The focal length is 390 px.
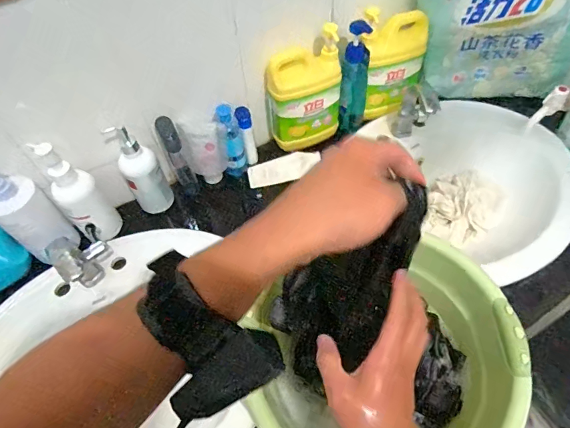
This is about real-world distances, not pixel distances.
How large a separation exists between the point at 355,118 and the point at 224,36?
0.322 metres

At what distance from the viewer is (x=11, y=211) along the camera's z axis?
63.9cm

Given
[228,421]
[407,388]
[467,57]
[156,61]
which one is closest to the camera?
[407,388]

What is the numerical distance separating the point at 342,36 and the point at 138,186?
0.487 metres

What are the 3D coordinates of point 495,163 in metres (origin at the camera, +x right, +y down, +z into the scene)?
(0.487, -0.116, 0.901)

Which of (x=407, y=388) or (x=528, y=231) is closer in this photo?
(x=407, y=388)

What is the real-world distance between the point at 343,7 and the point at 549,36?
1.382 feet

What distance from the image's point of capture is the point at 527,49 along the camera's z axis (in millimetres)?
821

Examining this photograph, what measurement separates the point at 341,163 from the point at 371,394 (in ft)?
0.663

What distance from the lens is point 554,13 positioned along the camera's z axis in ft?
2.477

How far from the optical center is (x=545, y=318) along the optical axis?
3.467 feet

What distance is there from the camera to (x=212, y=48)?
0.700 m

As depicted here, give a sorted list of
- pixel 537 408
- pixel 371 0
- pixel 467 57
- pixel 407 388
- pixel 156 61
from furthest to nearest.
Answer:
pixel 537 408 > pixel 467 57 > pixel 371 0 > pixel 156 61 > pixel 407 388

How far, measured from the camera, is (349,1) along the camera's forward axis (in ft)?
2.435

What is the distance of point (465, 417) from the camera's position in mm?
512

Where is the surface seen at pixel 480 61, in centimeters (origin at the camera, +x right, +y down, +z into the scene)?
(43.1, -33.3, 86.6)

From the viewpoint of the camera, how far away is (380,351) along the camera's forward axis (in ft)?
1.096

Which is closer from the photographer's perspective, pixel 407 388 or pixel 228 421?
pixel 407 388

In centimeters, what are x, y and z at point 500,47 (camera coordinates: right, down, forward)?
(45.6, -35.1, 83.2)

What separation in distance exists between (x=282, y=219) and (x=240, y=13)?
562 millimetres

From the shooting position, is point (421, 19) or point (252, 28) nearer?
point (252, 28)

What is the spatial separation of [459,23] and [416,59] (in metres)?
0.102

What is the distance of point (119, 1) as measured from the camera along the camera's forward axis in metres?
0.586
